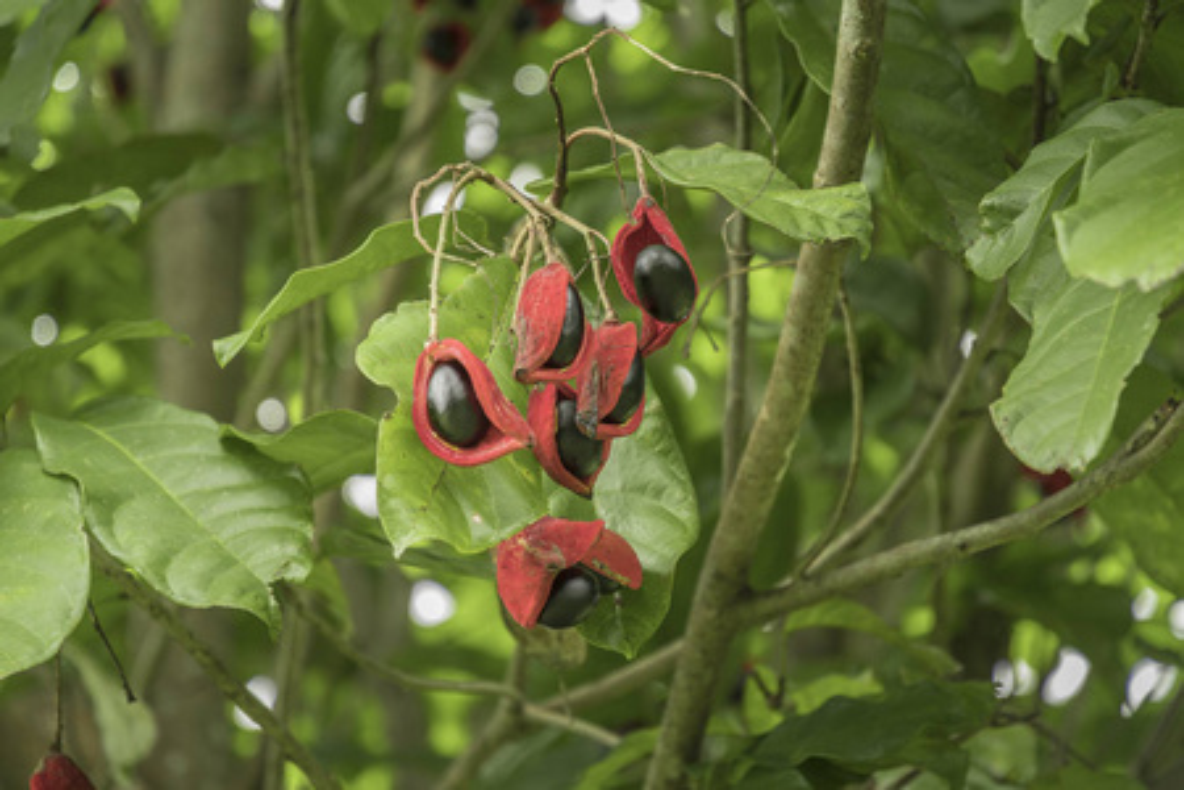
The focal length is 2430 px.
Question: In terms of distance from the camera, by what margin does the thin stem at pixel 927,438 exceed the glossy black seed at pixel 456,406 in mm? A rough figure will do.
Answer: 243 mm.

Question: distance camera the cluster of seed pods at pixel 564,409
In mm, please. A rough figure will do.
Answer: 679 mm.

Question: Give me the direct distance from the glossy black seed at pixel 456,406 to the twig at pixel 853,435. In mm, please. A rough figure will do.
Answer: 307 mm.

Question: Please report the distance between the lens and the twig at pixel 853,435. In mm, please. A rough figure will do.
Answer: 934 mm.

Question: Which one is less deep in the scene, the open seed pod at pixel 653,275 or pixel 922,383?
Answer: The open seed pod at pixel 653,275.

